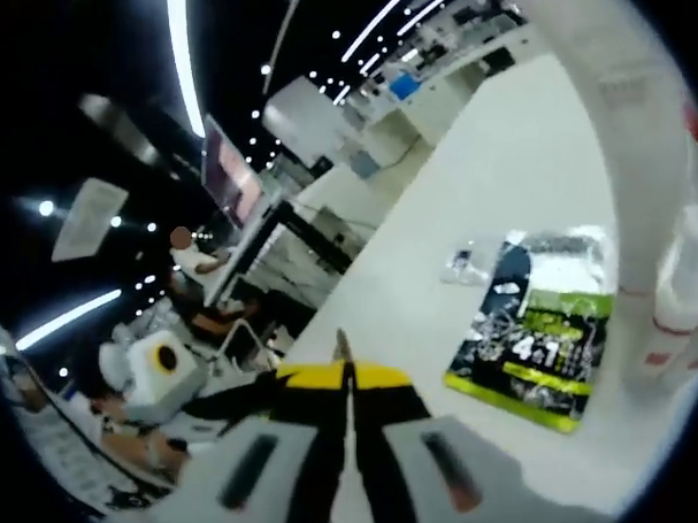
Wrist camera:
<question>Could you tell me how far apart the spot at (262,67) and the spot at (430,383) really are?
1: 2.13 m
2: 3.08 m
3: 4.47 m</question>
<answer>3</answer>
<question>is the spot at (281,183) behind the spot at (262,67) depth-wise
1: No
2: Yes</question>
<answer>2</answer>
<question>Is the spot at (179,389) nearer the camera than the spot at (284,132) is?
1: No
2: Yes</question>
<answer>2</answer>
